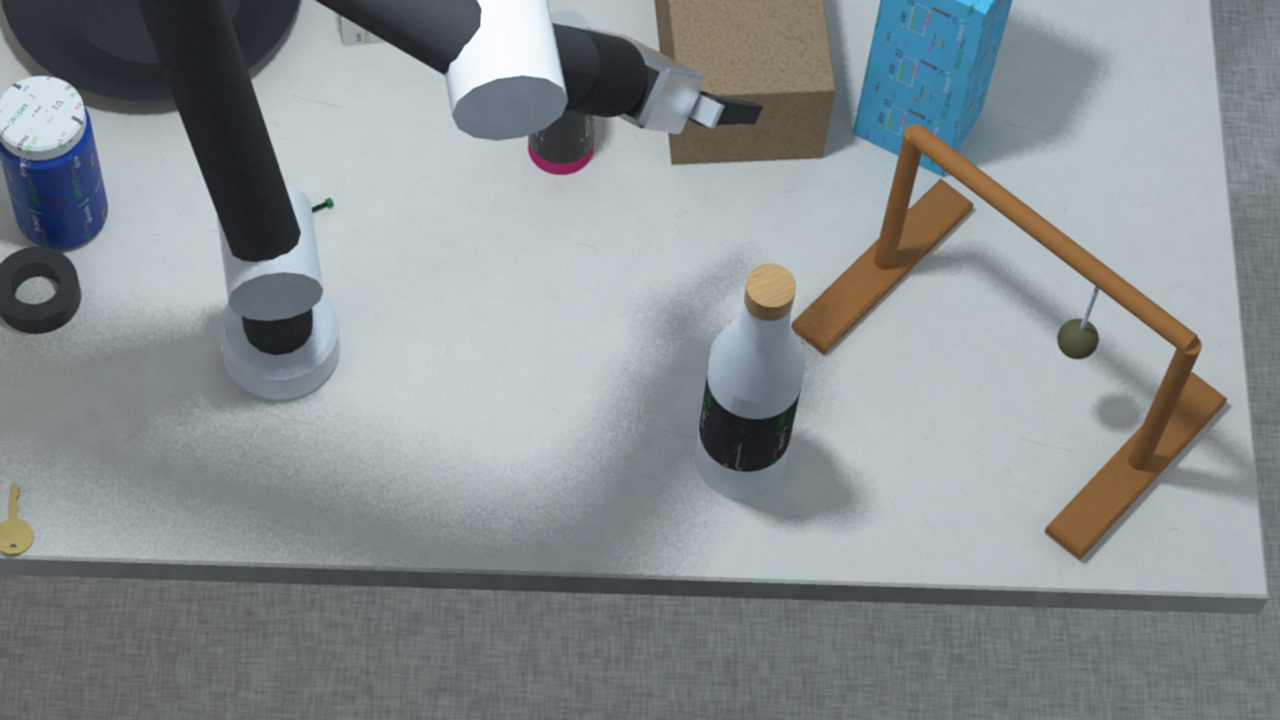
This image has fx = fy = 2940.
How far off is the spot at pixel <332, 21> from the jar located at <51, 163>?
approx 0.28 m
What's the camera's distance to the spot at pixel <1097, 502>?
The spot at pixel <1097, 502> sits about 1.94 m away.
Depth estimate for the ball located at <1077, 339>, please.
Somewhere near 1.89 m.
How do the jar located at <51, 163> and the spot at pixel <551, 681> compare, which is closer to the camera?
I'd say the jar located at <51, 163>.
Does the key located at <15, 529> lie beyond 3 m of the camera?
no
